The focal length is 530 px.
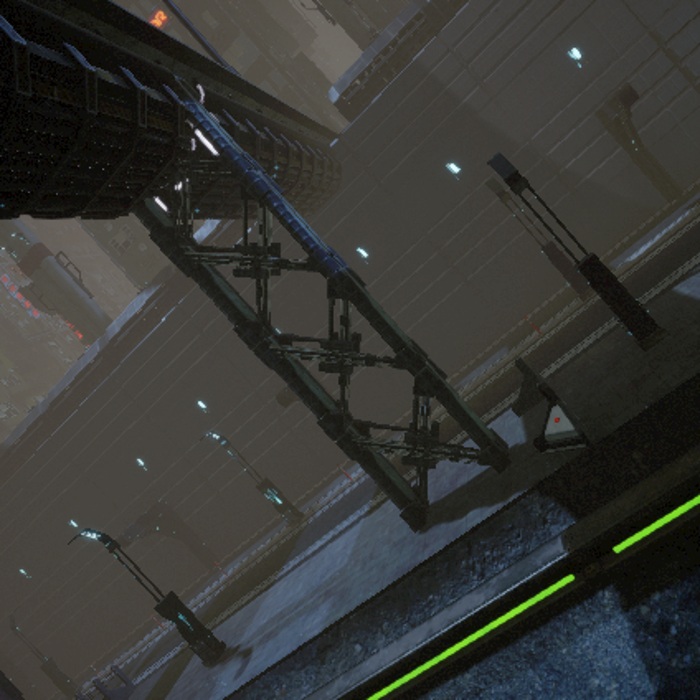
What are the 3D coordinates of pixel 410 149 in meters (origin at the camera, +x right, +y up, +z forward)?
(2.78, 9.10, 23.38)

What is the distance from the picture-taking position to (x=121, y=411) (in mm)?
30574

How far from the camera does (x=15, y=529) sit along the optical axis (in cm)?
3443

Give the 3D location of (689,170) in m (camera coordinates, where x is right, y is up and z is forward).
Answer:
(14.23, 7.53, 21.00)

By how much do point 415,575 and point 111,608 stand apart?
30.0 metres

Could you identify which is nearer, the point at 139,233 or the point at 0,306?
the point at 139,233

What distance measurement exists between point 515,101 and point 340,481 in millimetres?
18547

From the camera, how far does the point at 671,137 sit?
20.9 metres

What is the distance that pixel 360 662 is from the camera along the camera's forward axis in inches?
431

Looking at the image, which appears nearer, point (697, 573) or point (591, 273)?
point (697, 573)

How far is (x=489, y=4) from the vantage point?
69.4ft

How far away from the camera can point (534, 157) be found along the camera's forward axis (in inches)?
872

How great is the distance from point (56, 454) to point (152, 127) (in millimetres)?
27294

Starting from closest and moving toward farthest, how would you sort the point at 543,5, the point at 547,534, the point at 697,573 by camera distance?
the point at 697,573, the point at 547,534, the point at 543,5

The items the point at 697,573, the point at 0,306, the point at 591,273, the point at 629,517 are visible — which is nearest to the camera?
the point at 697,573

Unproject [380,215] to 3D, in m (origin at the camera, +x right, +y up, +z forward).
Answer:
(1.51, 6.39, 24.58)

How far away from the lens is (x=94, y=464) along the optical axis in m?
31.8

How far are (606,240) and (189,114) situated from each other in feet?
60.1

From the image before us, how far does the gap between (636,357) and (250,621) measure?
14.2 meters

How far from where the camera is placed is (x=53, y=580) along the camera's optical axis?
3473 cm

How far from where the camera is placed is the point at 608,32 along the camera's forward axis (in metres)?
20.5

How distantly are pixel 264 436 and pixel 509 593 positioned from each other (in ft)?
68.4

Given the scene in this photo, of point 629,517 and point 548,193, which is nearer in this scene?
point 629,517
